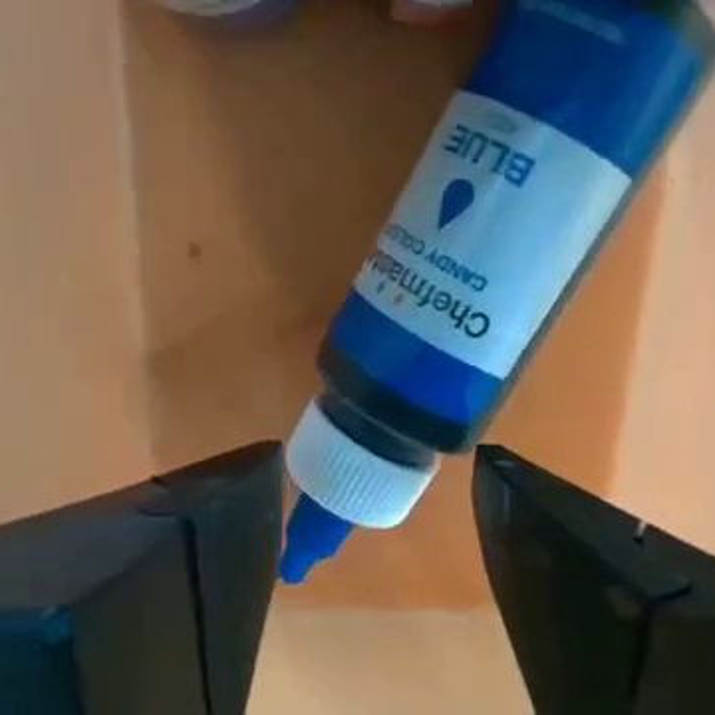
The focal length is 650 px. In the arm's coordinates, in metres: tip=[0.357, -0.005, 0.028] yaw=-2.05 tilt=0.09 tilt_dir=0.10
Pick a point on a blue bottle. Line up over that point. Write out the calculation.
Blue bottle: pixel (567, 110)
Where the gripper would land: (389, 468)
Offset right in the picture ≈ 0.024 m
Offset up in the picture ≈ 0.058 m
Picture right, in the arm's axes = (cos(yaw), sin(yaw)) = (cos(-2.05), sin(-2.05)) = (-0.461, -0.887)
Picture up, in the arm's axes = (-sin(yaw), cos(yaw)) = (0.887, -0.461)
Move = offset right * picture right + offset up * picture up = 0.024 * (-0.461, -0.887) + 0.058 * (0.887, -0.461) = (0.040, -0.048) m
Target = tip + move = (0.357, -0.005) + (0.040, -0.048) = (0.397, -0.053) m
Distance to move = sqrt(0.040^2 + (-0.048)^2) = 0.062 m
Already lined up (within 0.02 m)? 0.062 >= 0.02, so no
